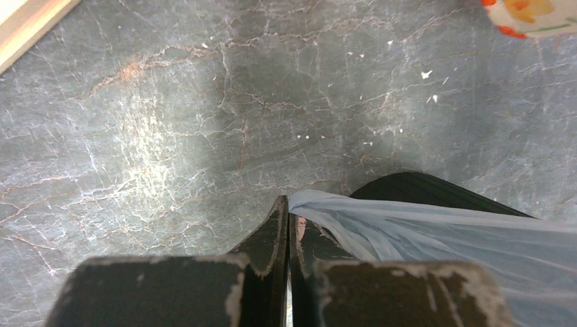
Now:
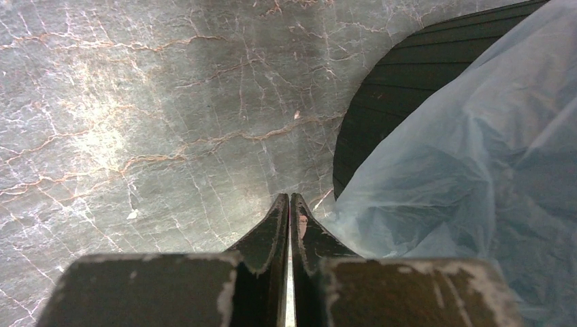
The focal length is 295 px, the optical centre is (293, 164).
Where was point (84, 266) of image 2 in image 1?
on the gripper
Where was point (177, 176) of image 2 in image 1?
hidden
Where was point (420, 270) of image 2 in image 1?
on the gripper
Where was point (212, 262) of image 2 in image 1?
on the gripper
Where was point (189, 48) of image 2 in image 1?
[312, 186]
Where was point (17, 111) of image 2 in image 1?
[228, 219]
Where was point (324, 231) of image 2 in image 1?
on the gripper
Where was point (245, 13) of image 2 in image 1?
[344, 167]
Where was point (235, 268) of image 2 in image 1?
on the gripper
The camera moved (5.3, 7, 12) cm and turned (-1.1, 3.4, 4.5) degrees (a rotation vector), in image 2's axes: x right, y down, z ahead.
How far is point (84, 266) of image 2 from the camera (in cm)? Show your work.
Match in image 1: it moves with the camera, so can't triangulate
Depth by eye ≈ 3.3 cm
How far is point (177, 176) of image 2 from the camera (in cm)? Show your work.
Match in image 1: hidden, so can't triangulate
Depth by eye ≈ 15.9 cm
